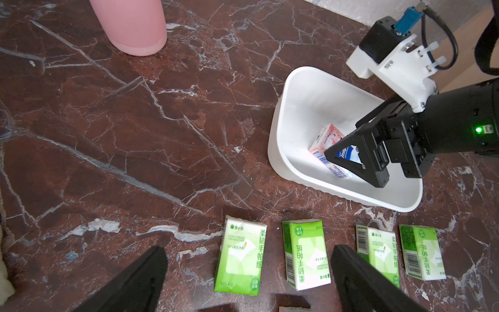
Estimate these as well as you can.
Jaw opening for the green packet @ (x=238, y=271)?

0.052 m.

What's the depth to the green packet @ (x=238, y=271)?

0.199 m.

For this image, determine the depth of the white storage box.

0.302 m.

